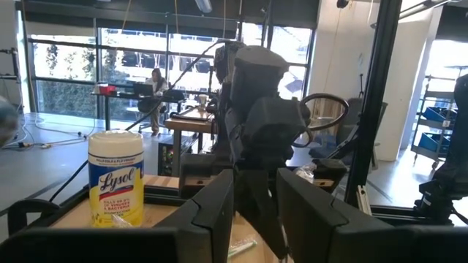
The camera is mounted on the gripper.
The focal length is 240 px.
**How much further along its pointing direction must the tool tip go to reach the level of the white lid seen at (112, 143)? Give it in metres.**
0.329 m

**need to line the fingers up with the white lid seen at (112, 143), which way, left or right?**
Left

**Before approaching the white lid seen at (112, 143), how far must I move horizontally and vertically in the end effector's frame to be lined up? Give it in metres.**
Left: 0.251 m, down: 0.120 m

